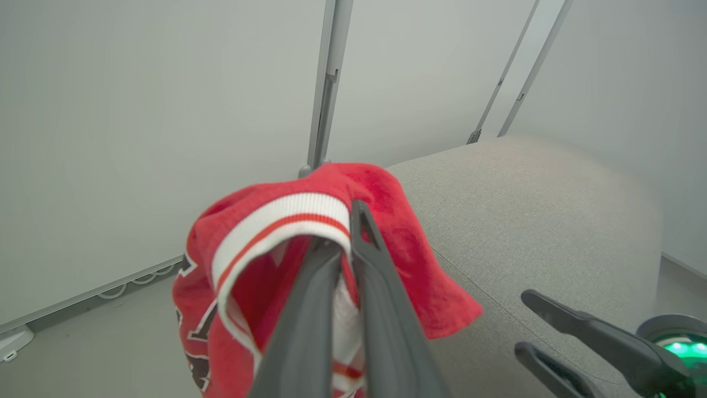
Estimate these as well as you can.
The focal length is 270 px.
Prompt: How far is point (x=368, y=98) located from point (x=65, y=204) in mm?
Response: 712

Prompt: Any idea how far point (x=454, y=45) is from point (x=484, y=79) in mm?
Response: 384

Prompt: Work out whether point (x=368, y=98) or point (x=626, y=58) is the more distant one.
Response: point (x=626, y=58)

Prompt: What depth does the camera see point (x=65, y=204) at in mm?
Response: 431

Prompt: Where along the depth axis is point (x=622, y=136), counting from the camera in mm?
Response: 998

